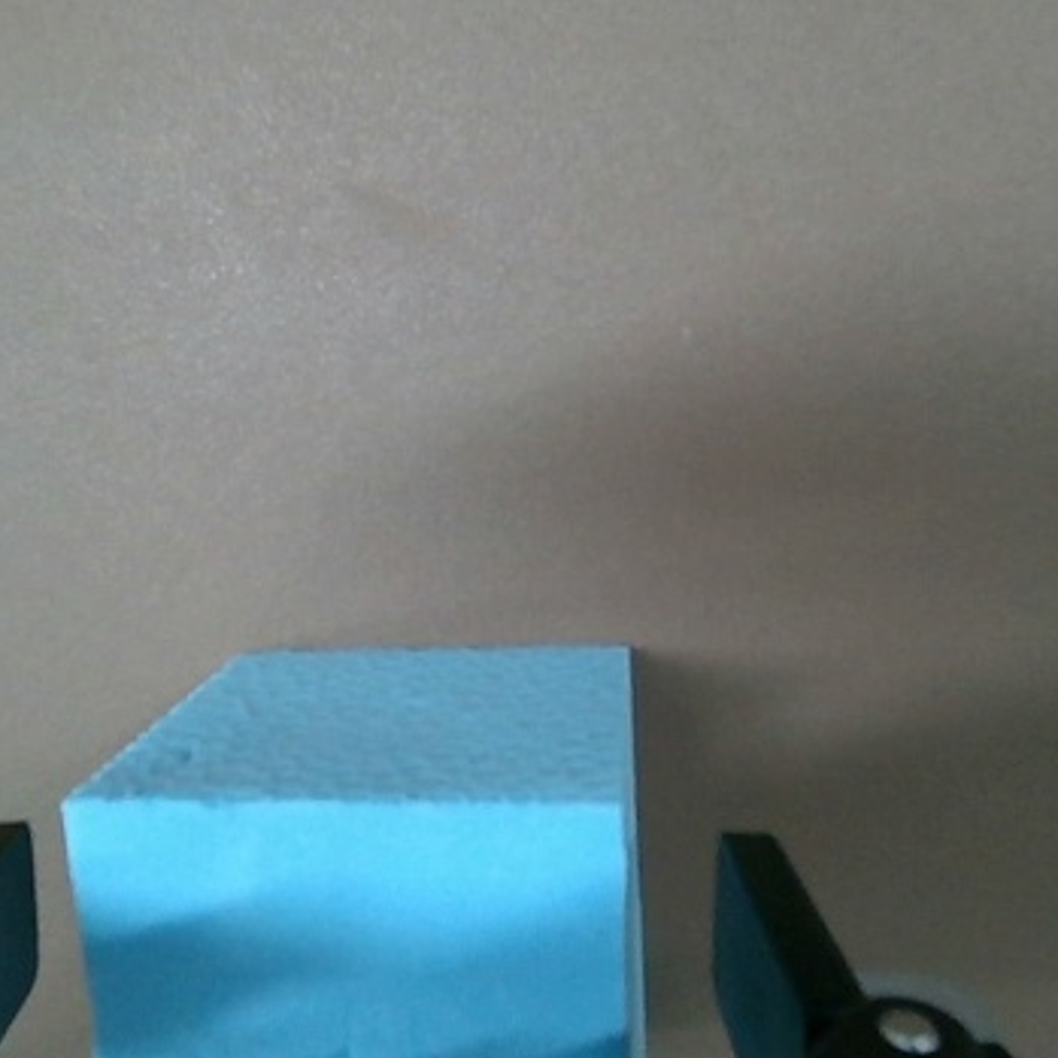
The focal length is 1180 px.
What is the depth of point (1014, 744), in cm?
16.6
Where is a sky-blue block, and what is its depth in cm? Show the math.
Location: (356, 865)
Endpoints: (75, 909), (633, 897)
Span in pixels = √((633 − 75)² + (909 − 897)²) = 558 px
Real span ≈ 5.8 cm
Depth = focal length × real span / span in pixels = 1180 × 5.8 / 558 = 12.3 cm
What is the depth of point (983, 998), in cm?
16.9
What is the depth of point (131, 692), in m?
0.184
